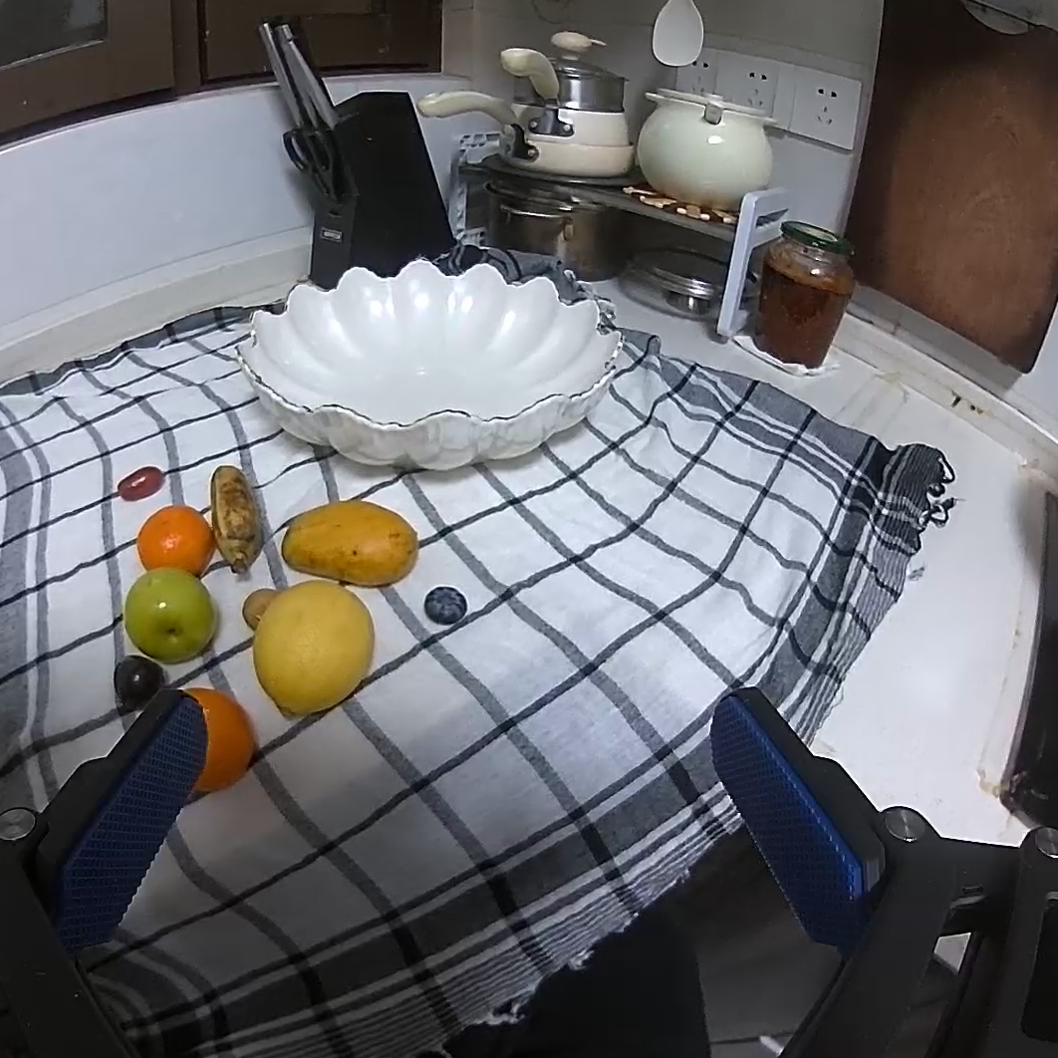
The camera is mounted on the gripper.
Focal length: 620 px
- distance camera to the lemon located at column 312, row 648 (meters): 0.25
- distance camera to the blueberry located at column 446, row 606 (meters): 0.31
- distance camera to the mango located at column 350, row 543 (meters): 0.32
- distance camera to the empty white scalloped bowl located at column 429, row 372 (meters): 0.52
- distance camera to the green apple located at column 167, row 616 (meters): 0.27
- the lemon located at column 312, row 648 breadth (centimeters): 6
